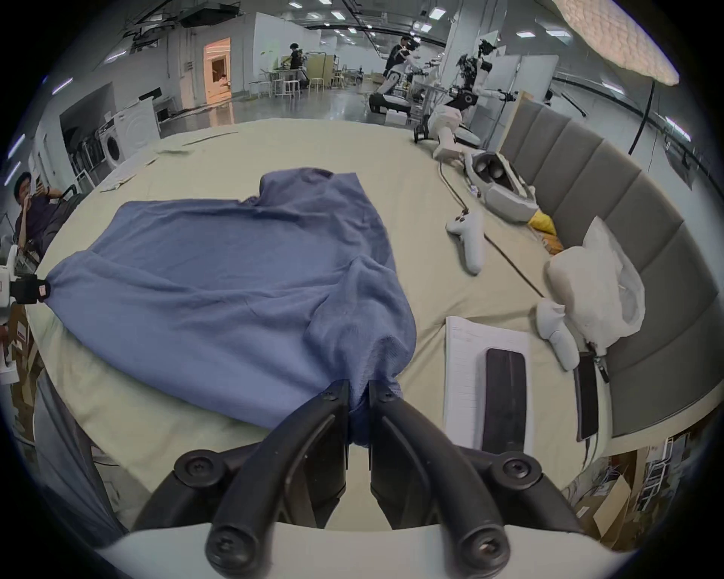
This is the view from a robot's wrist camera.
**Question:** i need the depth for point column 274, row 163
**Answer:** About 414 mm

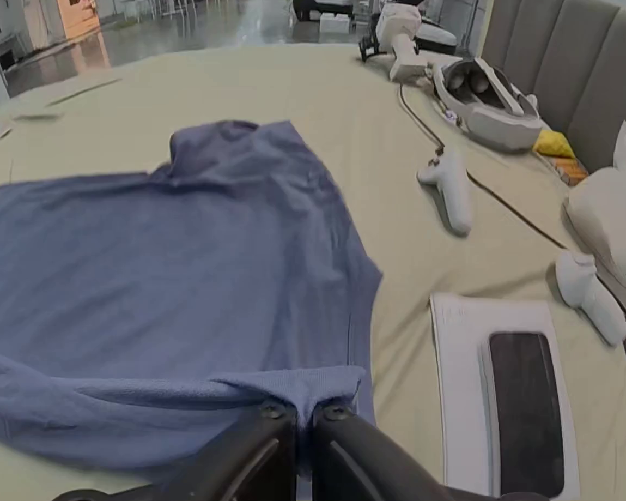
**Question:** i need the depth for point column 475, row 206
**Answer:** About 367 mm

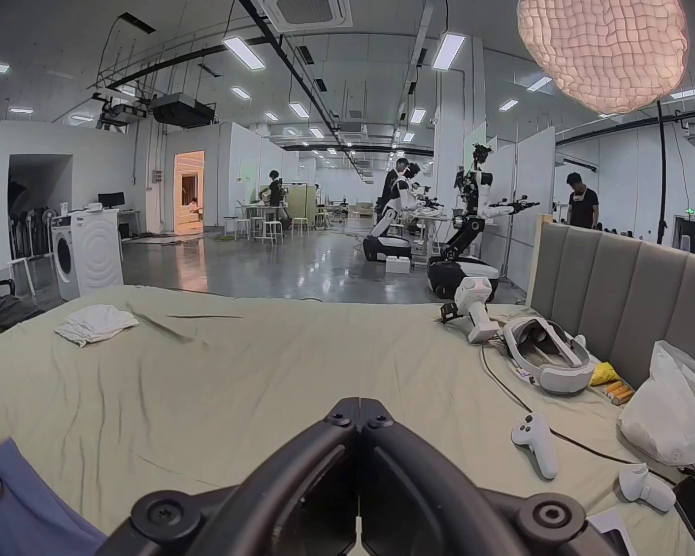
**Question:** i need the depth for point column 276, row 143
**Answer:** About 6974 mm

